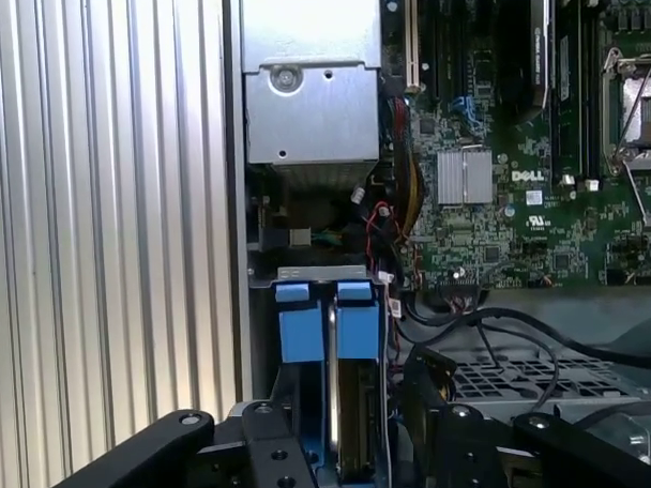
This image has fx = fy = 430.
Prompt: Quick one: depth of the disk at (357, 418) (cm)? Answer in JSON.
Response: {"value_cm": 21.9}

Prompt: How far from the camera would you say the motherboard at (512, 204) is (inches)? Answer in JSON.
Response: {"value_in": 13.8}

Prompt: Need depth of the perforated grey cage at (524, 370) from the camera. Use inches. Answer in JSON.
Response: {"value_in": 13.1}

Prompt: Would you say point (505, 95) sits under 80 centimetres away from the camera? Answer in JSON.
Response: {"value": true}

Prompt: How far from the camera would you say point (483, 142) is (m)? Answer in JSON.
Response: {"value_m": 0.347}

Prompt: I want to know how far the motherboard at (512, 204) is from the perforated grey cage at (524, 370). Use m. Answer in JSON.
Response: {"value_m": 0.133}

